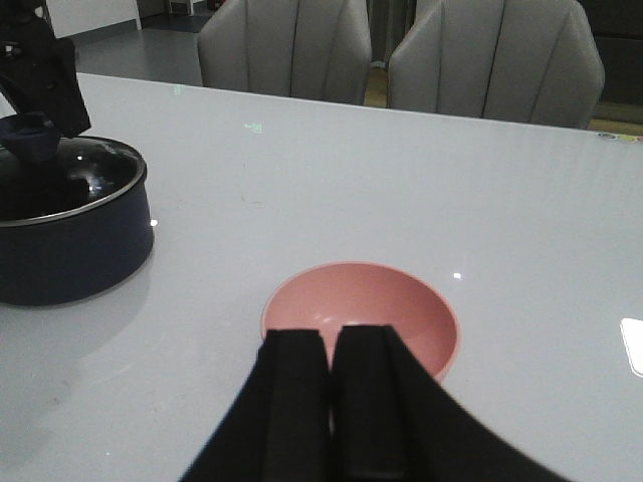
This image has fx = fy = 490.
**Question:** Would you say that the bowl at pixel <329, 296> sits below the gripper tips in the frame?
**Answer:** No

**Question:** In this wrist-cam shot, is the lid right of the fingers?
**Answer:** No

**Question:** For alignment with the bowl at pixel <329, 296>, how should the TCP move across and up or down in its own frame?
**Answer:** Right: 0.3 centimeters, down: 11.9 centimeters

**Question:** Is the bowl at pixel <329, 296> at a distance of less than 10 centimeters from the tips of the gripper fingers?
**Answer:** No

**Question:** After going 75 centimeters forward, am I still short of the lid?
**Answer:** No

